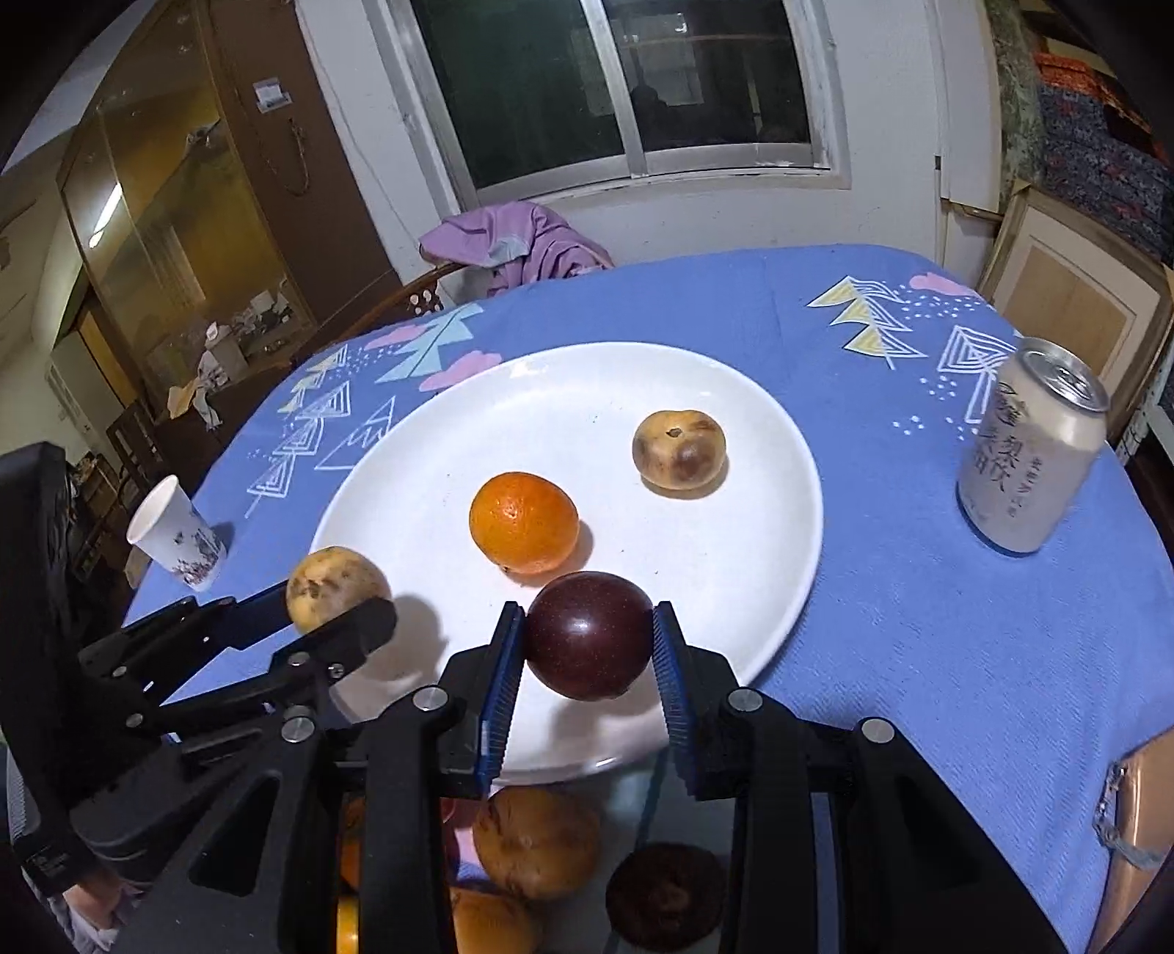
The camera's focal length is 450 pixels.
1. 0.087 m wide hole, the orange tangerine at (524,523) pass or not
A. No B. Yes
B
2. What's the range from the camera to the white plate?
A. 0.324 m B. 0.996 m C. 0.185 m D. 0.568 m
C
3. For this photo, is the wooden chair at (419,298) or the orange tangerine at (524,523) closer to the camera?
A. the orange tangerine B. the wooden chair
A
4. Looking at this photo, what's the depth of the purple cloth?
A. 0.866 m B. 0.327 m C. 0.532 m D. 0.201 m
A
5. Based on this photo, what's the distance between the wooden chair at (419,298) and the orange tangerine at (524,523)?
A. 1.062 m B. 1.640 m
A
